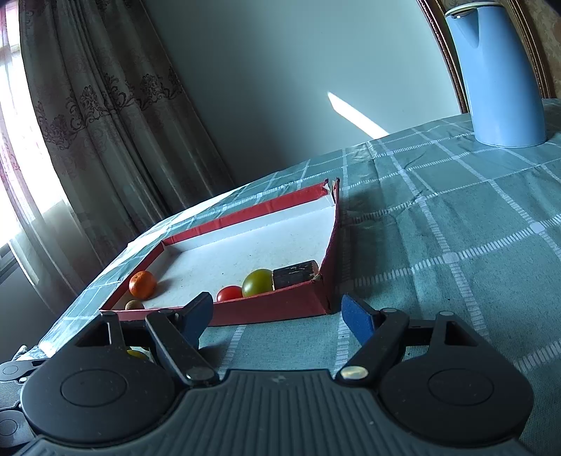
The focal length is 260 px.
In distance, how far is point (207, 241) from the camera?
1.373ft

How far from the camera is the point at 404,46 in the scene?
71.3 centimetres

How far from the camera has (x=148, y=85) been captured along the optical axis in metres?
1.096

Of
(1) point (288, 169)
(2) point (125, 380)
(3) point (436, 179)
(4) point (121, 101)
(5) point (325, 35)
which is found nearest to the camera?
(2) point (125, 380)

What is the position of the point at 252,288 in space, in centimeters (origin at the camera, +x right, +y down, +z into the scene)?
(-2.1, 4.5, 21.4)

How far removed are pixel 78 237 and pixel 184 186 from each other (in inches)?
23.07

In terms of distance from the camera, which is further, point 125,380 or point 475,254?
point 475,254

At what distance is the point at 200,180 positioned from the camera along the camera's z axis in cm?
133.0

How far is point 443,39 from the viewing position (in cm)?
55.9

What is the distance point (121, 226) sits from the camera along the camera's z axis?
3.240 ft

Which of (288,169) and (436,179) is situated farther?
(288,169)

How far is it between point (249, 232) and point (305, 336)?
228 mm

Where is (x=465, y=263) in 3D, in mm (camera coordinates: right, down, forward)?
(141, 22, 160)

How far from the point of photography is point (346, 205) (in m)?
0.335

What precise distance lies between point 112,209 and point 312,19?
3.817 ft

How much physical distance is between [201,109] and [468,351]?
1515 mm

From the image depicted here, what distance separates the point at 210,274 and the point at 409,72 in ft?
3.252

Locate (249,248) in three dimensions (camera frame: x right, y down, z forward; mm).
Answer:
(-37, 19, 346)

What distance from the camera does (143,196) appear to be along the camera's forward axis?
3.308 feet

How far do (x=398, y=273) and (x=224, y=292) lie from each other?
0.151m

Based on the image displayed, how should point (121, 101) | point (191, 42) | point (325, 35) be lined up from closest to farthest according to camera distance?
1. point (325, 35)
2. point (121, 101)
3. point (191, 42)

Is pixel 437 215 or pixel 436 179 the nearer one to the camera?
pixel 437 215

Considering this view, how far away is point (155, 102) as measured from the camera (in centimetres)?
113.4
